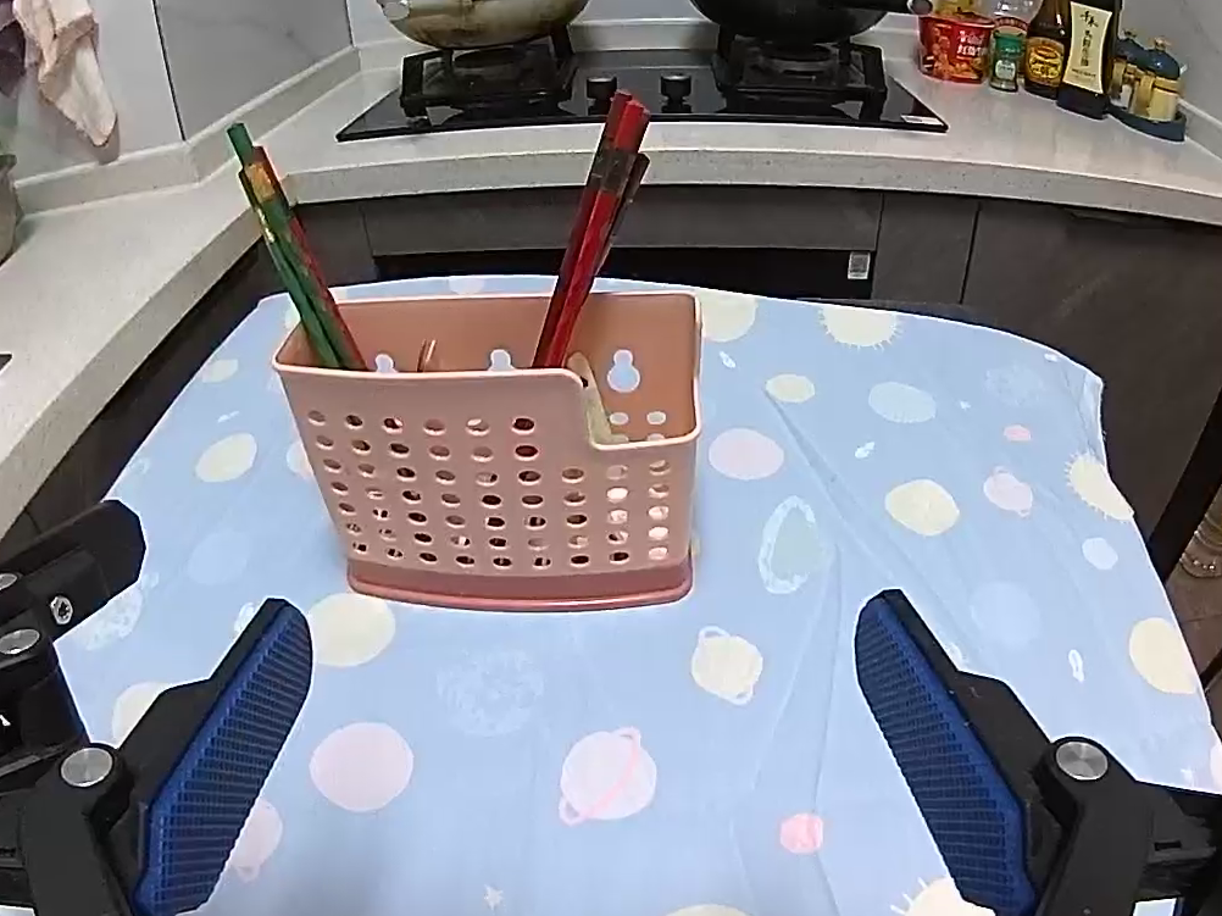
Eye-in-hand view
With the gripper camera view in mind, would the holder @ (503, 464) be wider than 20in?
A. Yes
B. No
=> B.
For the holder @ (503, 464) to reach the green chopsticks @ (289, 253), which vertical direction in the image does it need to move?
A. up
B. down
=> A.
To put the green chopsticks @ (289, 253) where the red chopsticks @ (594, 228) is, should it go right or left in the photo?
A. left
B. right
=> B.
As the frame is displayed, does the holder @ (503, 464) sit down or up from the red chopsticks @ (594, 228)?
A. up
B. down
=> B.
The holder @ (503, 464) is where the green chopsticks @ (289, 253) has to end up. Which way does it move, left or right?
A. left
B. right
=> B.
